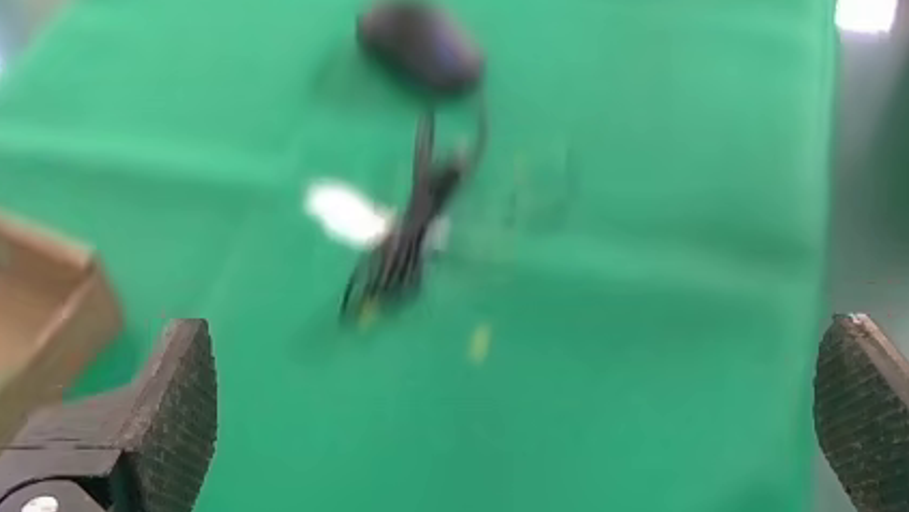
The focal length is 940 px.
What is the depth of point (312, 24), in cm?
70.8
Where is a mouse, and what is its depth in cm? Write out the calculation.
Position in the image: (409, 35)
Edge pixels: (371, 5), (475, 85)
Apparent size = √((475 - 371)² + (85 - 5)²) = 131 px
Physical size ≈ 9.5 cm
Depth = focal length · physical size / apparent size = 940 · 9.5 / 131 = 68.2 cm
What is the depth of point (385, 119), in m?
0.632
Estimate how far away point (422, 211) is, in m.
0.571
